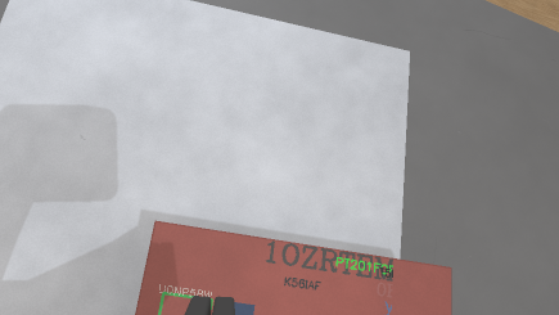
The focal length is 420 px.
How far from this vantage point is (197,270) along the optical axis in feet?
0.589

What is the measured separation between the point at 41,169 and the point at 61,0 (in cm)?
11.0

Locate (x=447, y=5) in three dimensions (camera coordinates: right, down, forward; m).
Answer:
(0.124, -0.112, 0.323)

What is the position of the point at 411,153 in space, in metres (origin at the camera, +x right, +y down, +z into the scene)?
(0.085, -0.002, 0.279)

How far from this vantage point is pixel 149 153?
24.3cm

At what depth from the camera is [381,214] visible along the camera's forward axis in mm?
260

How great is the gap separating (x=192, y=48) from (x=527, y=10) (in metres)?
1.234

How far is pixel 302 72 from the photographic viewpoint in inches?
11.01

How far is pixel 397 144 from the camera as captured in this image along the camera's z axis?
277 millimetres

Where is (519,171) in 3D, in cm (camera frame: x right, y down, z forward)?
(16.0, 1.0, 29.1)

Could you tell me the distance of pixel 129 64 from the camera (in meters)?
0.257

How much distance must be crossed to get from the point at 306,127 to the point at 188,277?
127mm

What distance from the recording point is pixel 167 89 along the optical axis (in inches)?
10.13

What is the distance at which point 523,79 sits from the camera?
316mm

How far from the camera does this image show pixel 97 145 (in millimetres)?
238
